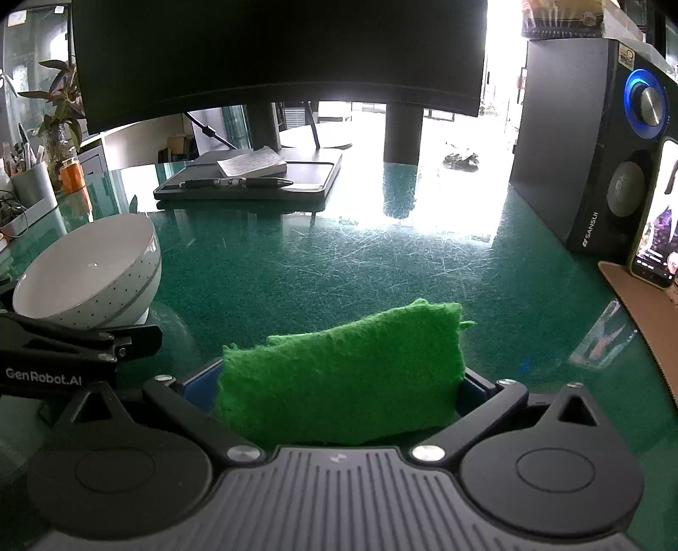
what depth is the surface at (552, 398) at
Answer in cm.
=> 7.6
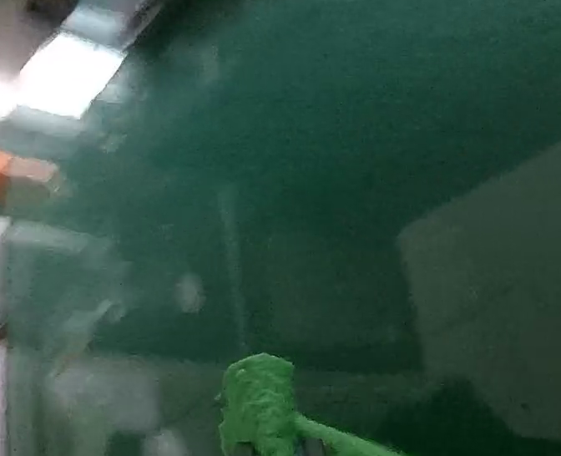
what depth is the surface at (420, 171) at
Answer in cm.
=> 20.1
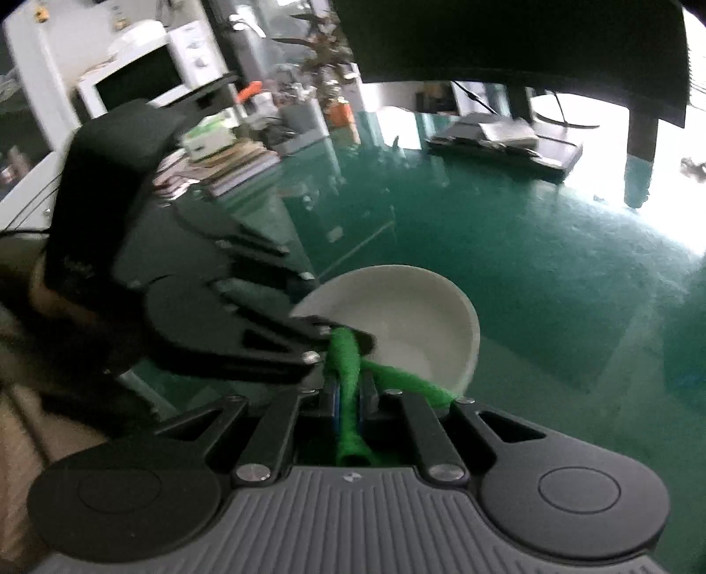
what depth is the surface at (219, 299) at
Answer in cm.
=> 14.5
